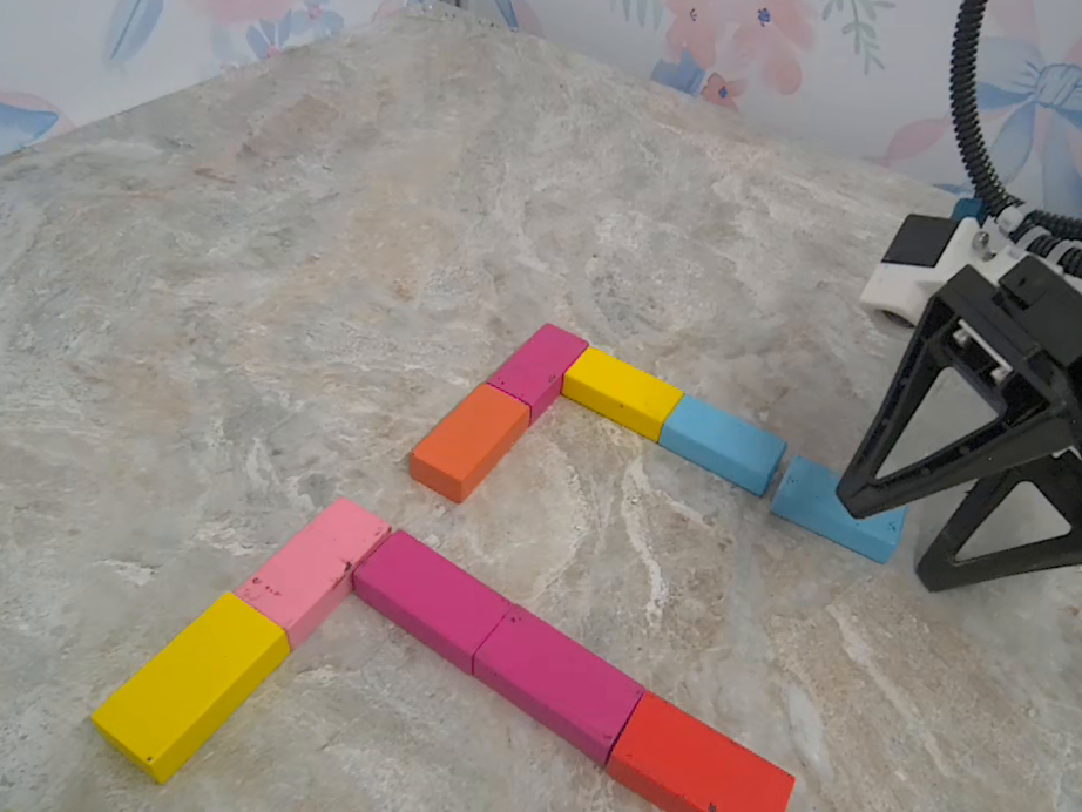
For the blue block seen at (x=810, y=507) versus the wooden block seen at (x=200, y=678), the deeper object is the blue block.
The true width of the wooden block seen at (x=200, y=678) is 33 millimeters.
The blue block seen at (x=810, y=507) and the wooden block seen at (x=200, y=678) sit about 265 millimeters from each other.
